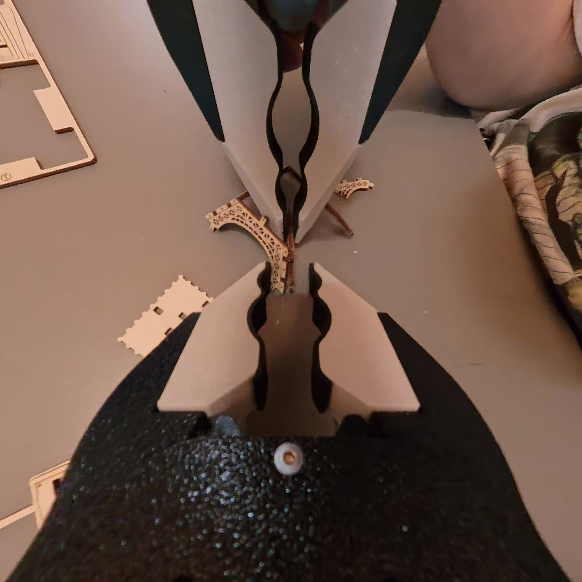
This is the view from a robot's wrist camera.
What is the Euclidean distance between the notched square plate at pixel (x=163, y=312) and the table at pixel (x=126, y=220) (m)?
Roughly 0.063 m
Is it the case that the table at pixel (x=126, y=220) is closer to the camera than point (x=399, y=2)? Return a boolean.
False
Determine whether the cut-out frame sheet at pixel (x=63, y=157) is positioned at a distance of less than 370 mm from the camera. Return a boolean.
True
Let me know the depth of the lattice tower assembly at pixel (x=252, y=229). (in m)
Roughly 0.142 m
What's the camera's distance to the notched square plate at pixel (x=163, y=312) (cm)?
Roughly 13.6 cm
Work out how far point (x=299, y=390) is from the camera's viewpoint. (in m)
Roughly 0.141 m
